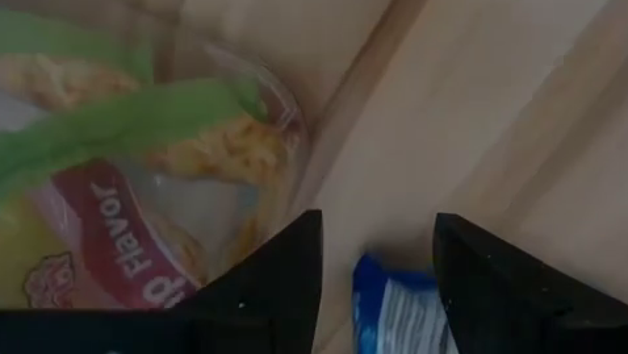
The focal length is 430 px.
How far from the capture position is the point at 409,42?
0.125 metres

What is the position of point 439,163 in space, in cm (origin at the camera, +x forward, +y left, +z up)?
(14.3, -4.3, 0.5)

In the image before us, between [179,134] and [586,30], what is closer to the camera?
[586,30]

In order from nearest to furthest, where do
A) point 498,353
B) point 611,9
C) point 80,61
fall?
point 498,353
point 611,9
point 80,61

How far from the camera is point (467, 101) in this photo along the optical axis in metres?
0.130

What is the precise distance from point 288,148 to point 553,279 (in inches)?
3.78

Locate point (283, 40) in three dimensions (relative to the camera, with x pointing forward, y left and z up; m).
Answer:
(0.134, 0.010, 0.043)

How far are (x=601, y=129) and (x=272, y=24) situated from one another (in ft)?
0.352

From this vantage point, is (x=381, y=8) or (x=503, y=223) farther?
(x=503, y=223)

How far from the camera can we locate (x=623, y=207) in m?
0.135

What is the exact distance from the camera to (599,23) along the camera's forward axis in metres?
0.109

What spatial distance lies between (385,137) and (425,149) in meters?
0.014

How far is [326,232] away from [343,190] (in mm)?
22

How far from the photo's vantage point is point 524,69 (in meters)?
0.120

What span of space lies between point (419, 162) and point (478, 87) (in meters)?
0.032

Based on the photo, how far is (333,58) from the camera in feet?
0.439

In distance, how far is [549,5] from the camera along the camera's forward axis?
11.0cm

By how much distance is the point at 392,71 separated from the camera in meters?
0.131

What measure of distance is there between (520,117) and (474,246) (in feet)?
0.218

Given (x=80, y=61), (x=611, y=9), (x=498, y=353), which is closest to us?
(x=498, y=353)

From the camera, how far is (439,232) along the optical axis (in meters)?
0.098

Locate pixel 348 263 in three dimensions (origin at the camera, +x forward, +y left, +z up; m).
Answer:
(0.178, -0.015, -0.036)
